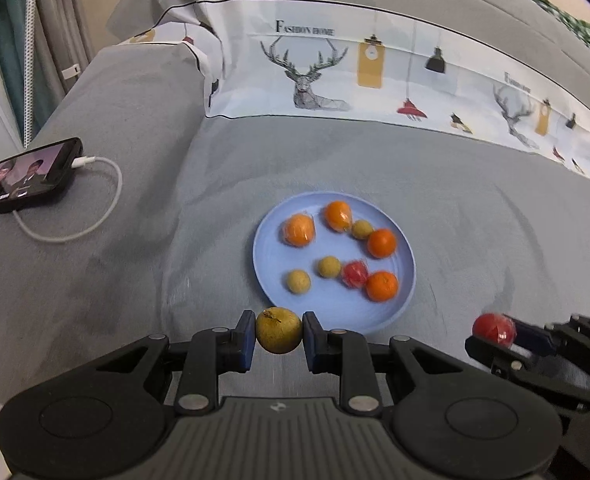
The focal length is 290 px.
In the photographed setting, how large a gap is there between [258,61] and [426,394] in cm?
65.8

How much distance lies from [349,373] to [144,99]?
0.369 m

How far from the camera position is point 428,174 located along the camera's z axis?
18.88 inches

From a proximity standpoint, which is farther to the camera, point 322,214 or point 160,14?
point 160,14

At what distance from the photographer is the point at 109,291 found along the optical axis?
0.201 m

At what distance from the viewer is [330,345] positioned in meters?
0.101

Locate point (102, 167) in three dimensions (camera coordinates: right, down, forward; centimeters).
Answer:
(-17.0, -6.6, 21.0)

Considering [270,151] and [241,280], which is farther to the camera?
[270,151]

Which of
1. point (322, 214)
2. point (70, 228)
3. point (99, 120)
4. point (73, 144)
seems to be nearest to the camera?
point (70, 228)

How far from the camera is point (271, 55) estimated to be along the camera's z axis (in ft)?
1.779

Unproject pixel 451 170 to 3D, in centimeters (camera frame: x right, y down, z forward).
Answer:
(30.7, -13.7, 49.7)

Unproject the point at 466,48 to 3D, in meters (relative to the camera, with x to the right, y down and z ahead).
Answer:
(0.439, -0.481, 0.511)

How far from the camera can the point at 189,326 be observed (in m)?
0.287

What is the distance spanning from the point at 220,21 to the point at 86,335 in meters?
0.616

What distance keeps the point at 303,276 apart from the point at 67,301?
0.236 m

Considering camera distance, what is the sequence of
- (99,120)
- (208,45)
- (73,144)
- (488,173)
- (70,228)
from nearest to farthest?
(70,228)
(73,144)
(99,120)
(208,45)
(488,173)

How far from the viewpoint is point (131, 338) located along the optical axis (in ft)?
0.707

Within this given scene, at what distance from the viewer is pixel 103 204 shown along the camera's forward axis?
197 mm

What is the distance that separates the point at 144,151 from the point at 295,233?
196mm

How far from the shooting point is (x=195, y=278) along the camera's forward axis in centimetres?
32.2

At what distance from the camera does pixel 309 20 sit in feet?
1.633

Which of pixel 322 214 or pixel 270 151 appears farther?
pixel 270 151

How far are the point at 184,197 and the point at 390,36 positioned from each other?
0.571 m
